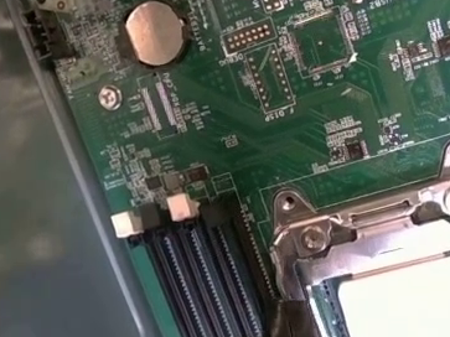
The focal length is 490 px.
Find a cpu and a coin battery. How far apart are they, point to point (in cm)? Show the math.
Cpu: pixel (423, 311), depth: about 15.7 cm
Coin battery: pixel (154, 32), depth: about 15.6 cm
Offset across the image: about 12.5 cm
Depth offset = 15.7 - 15.6 = 0.1 cm
Total distance = sqrt(offset across the image^2 + depth offset^2) = sqrt(12.5^2 + 0.1^2) = 12.5 cm
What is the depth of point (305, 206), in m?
0.164
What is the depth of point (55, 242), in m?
0.151
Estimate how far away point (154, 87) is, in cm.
16.6
